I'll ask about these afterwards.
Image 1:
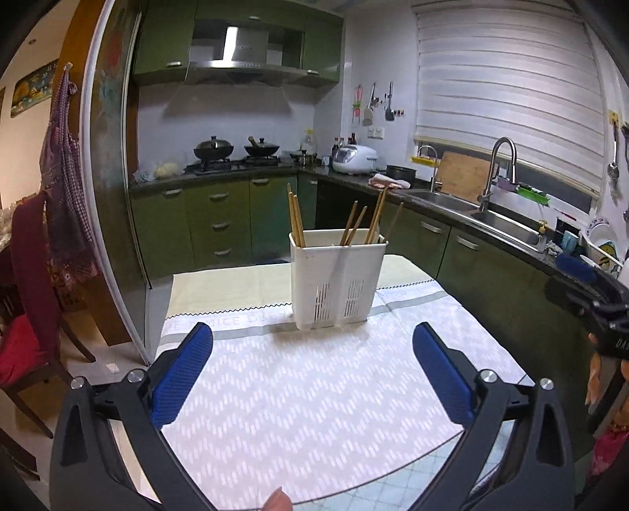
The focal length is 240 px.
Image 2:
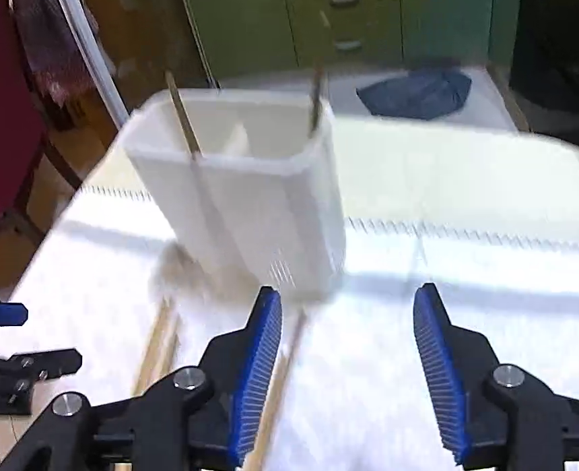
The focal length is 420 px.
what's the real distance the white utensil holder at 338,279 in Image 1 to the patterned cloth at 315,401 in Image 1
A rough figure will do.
roughly 18 centimetres
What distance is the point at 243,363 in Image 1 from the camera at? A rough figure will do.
roughly 33 centimetres
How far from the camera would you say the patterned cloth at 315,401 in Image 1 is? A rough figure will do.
roughly 28 centimetres
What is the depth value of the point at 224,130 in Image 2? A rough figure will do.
roughly 29 centimetres
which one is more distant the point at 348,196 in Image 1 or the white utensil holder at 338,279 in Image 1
the point at 348,196 in Image 1
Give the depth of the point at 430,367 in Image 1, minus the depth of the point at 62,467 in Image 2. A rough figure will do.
3 centimetres
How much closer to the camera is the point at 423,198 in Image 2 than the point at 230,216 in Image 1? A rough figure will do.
131 centimetres
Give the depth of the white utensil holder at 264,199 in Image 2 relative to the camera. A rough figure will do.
roughly 25 centimetres
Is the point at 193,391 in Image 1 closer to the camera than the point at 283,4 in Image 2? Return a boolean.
true
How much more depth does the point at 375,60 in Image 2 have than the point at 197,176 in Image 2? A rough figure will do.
roughly 146 centimetres
